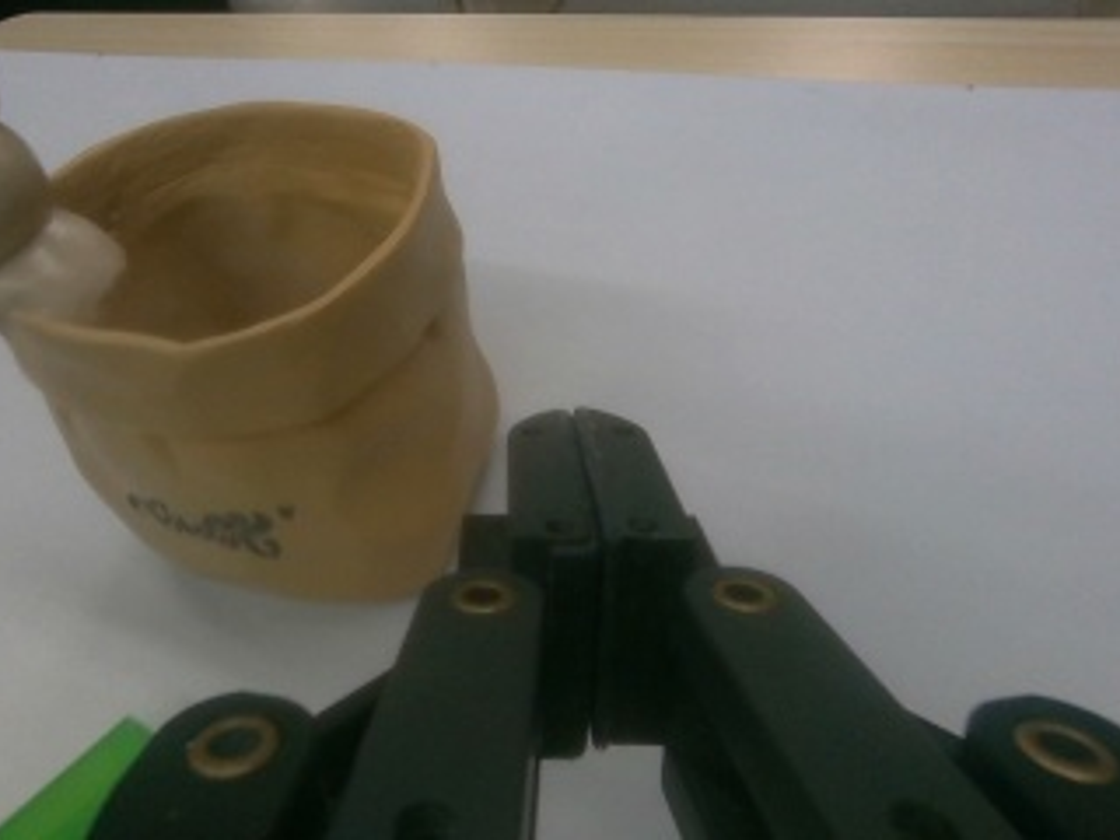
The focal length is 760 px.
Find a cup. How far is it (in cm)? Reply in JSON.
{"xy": [271, 421], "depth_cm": 11.5}
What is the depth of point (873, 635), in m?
0.140
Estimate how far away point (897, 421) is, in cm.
16.9
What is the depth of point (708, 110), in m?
0.266
